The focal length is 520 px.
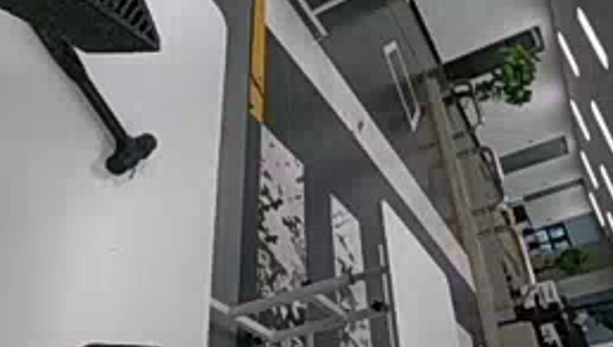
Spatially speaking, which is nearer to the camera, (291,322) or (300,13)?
(291,322)

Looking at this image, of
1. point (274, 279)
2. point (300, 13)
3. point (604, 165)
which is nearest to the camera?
point (274, 279)

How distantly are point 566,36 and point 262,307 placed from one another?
8.951 m

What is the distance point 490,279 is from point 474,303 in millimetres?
732

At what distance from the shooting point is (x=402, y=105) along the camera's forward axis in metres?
6.056

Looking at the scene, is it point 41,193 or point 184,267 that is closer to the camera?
point 41,193

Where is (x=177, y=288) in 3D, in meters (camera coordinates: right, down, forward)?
(-0.142, 0.128, 0.580)

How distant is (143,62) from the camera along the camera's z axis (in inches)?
26.65

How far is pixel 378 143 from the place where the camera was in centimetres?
441.5

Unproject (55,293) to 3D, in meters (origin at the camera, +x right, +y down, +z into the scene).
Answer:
(-0.211, 0.102, 0.451)

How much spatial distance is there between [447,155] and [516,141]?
11.150ft

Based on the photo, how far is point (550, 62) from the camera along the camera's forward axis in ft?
30.028

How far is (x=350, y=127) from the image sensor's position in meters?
3.896

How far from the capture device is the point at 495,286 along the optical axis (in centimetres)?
664.4

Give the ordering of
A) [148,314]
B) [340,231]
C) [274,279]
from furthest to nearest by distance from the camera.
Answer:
[340,231] → [274,279] → [148,314]

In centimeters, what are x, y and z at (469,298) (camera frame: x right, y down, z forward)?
(189.1, 144.9, 580.6)

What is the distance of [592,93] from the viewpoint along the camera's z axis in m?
8.357

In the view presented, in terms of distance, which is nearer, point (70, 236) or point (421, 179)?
point (70, 236)

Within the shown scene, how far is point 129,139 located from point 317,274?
2.082m

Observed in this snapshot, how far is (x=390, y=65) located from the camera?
20.508ft

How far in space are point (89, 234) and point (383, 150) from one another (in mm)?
4088

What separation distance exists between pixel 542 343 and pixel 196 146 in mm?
8499

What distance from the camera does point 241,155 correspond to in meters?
2.334
